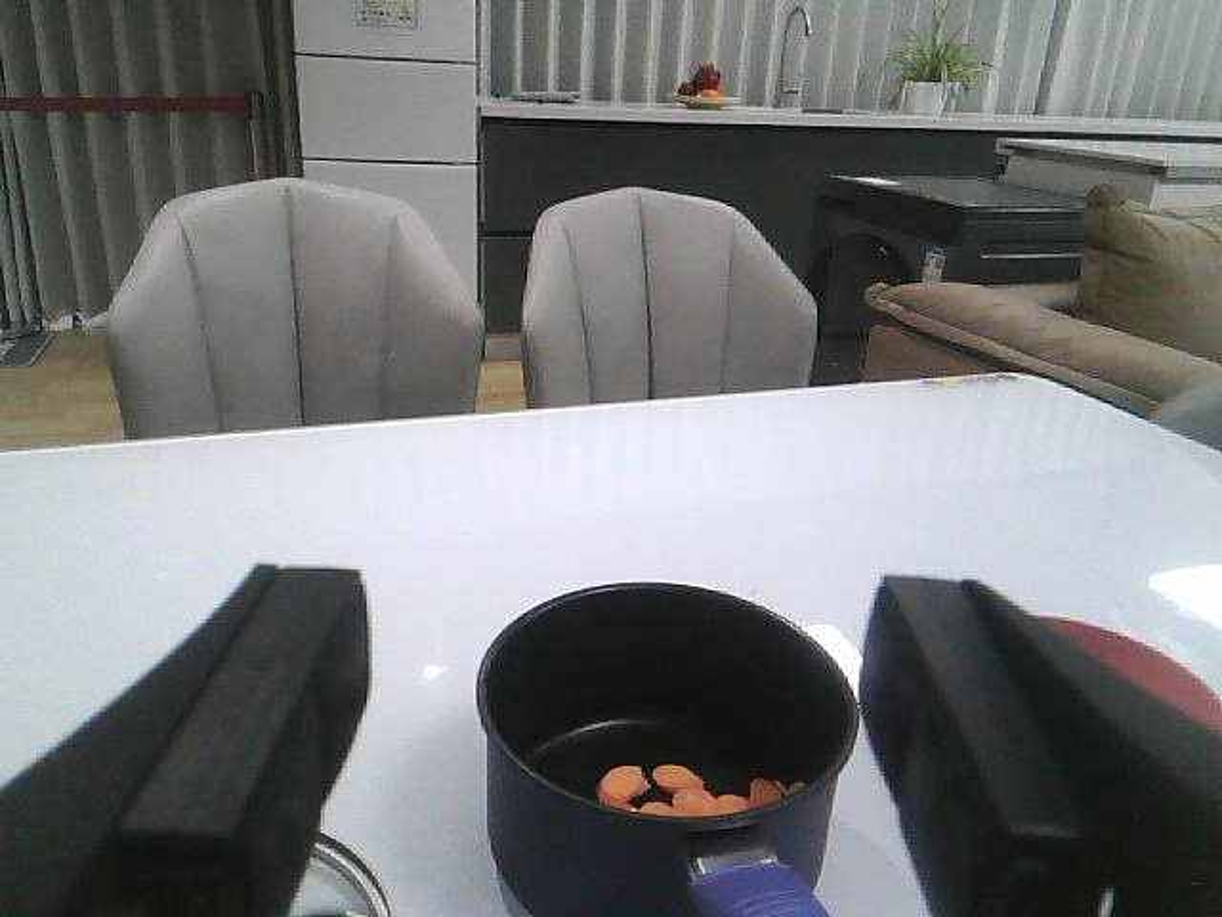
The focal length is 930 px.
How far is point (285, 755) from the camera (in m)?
0.081
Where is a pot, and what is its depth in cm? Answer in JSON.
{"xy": [631, 673], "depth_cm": 50.4}
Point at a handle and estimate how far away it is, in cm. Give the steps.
Position in the image: (757, 889)
Edges: (690, 889), (808, 889)
Size in the image = 808 - 690 = 118 px
True size ≈ 4.2 cm
Distance = focal length * true size / size in the image = 930 * 4.2 / 118 = 33.1 cm
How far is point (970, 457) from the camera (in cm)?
91.7
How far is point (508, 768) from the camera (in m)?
0.377
